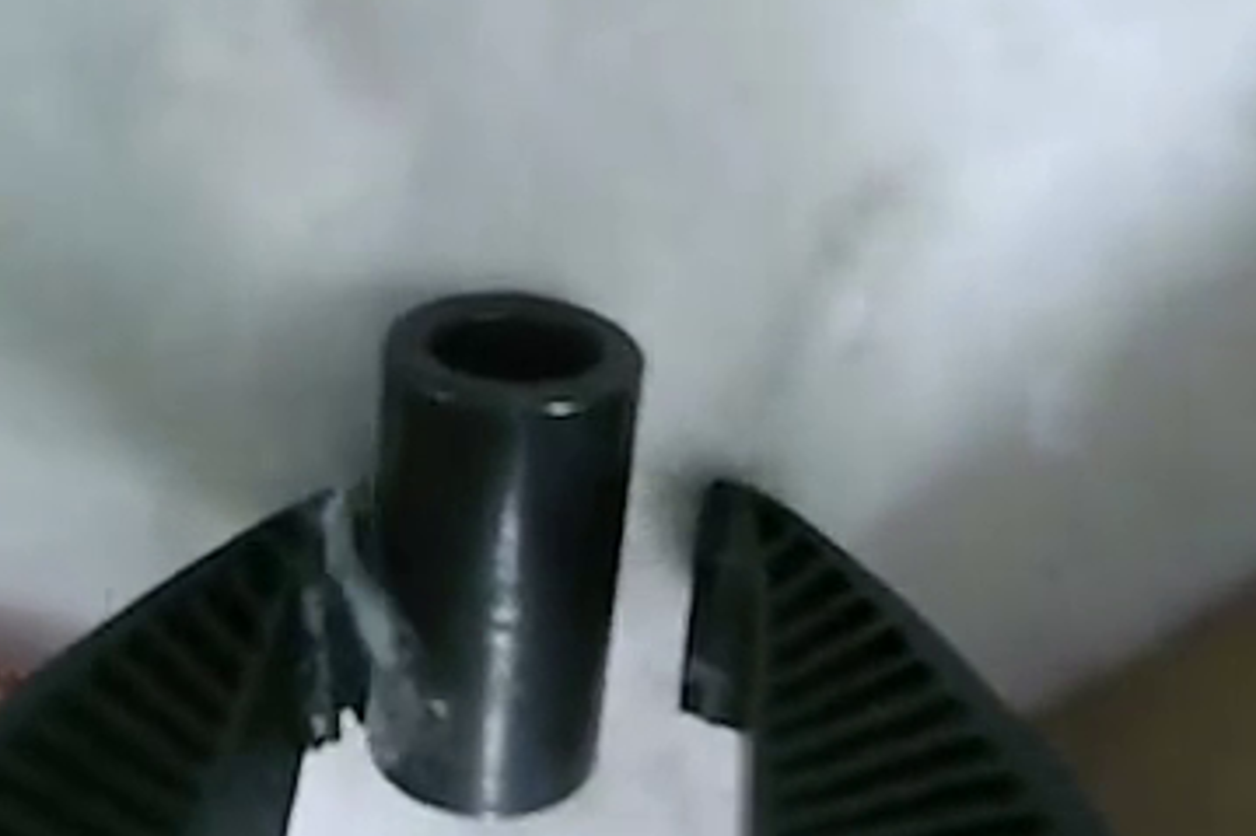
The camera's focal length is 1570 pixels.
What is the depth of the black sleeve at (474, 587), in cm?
13.3
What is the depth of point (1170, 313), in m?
0.143
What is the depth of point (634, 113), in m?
0.135
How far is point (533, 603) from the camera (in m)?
0.124
